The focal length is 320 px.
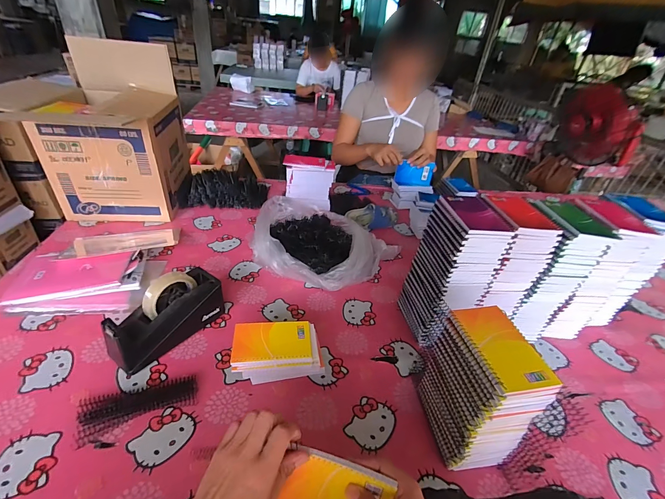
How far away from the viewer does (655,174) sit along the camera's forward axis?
5.507ft

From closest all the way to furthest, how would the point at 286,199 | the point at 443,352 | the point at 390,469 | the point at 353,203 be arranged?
the point at 390,469 → the point at 443,352 → the point at 286,199 → the point at 353,203

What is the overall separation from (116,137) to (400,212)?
2.990ft

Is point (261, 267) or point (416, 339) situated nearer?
point (416, 339)

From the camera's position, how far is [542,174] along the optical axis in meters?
2.290

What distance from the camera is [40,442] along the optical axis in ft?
1.484

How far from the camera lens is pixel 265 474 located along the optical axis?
31.6 cm

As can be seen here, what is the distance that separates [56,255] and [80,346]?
0.302m

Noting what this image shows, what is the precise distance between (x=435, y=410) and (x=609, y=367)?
1.550 feet

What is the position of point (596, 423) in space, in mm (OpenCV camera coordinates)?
(474, 312, 566)

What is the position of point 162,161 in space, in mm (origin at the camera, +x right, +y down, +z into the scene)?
(-480, -249, 891)

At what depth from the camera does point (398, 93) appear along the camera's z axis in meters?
1.252

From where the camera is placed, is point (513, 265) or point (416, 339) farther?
point (416, 339)

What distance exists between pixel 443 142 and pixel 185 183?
193.5 centimetres

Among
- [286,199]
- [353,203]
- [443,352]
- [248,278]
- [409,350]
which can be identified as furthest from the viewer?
[353,203]

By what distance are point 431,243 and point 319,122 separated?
1.993m

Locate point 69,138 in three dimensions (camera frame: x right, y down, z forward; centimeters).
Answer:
(-67.2, -28.2, 80.5)

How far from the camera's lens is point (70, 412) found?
0.487 metres

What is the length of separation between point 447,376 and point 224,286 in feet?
1.718

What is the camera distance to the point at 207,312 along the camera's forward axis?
63.7 cm

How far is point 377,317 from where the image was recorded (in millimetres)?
723

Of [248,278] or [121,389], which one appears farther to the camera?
[248,278]

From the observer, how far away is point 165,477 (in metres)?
0.433
